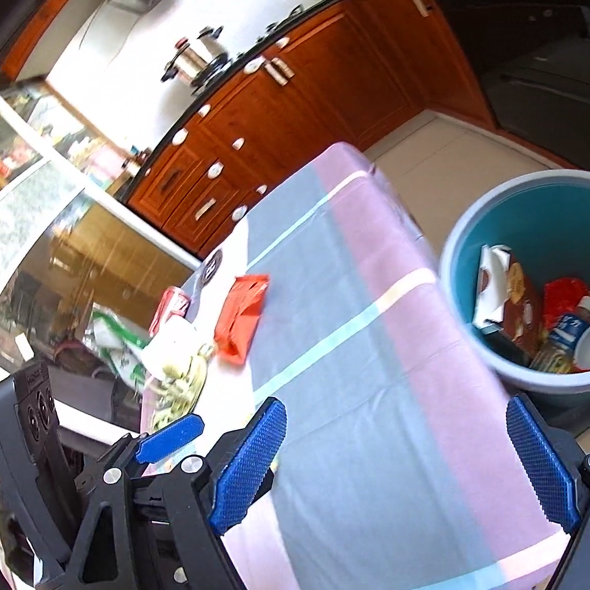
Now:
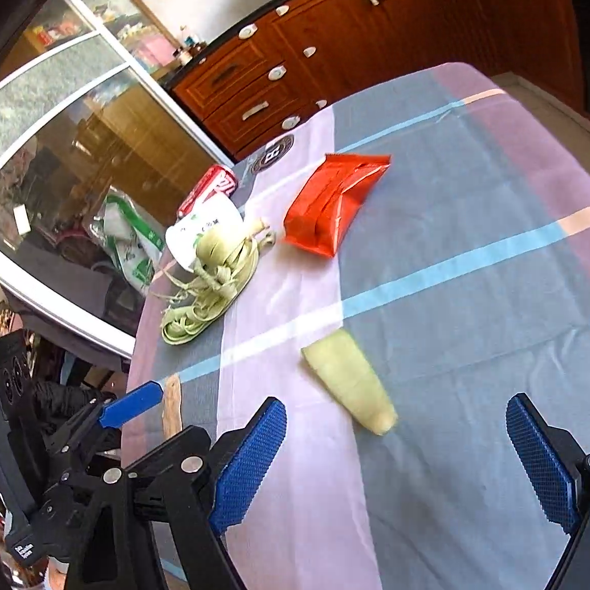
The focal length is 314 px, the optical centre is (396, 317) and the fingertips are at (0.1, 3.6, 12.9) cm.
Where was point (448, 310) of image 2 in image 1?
[306, 390]
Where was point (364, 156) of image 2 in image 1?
[255, 275]
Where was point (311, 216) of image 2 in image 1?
[225, 334]
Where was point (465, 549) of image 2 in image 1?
[336, 556]
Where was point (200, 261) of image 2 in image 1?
[166, 377]
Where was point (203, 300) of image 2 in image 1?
[176, 403]
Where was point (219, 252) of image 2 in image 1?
[176, 370]
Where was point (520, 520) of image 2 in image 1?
[361, 532]
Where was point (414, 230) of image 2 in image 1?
[288, 332]
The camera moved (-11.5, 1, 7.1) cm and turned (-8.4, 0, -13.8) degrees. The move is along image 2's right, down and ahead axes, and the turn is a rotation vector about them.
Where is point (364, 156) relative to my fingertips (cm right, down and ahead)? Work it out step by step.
Match in image 1: (255, 275)
Lens distortion: too large to triangulate
Depth by eye ≈ 25.3 cm
Right of the camera ≈ -2.9 cm
Down from the camera ≈ -14.3 cm
Offset = (right, down, depth) − fingertips = (-2.9, -14.3, 25.3) − (0.1, 3.6, 12.9) = (-3.0, -17.9, 12.4) cm
Would closing now pinch that exact spot? no
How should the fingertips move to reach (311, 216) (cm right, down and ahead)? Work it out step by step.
Match in image 1: (225, 334)
Lens distortion: too large to triangulate
Depth by eye ≈ 23.2 cm
Right of the camera ≈ -6.7 cm
Down from the camera ≈ -8.0 cm
Offset = (right, down, depth) − fingertips = (-6.7, -8.0, 23.2) − (0.1, 3.6, 12.9) = (-6.8, -11.6, 10.3) cm
Would closing now pinch that exact spot? no
